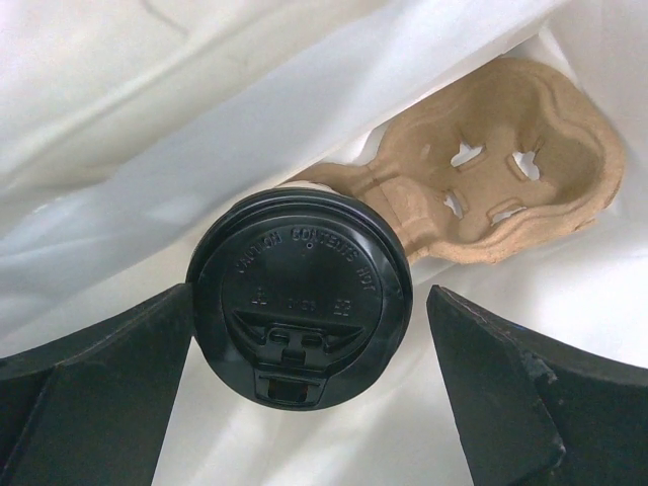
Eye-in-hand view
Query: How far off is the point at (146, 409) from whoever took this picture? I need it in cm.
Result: Approximately 10.8 cm.
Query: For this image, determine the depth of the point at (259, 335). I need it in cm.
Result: Approximately 16.5 cm.
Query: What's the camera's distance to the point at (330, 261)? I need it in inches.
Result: Approximately 6.1 in.
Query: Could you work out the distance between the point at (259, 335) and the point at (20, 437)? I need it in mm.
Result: Approximately 105 mm.
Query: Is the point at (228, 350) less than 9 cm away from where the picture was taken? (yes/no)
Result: No.
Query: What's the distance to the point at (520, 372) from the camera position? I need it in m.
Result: Approximately 0.083 m.
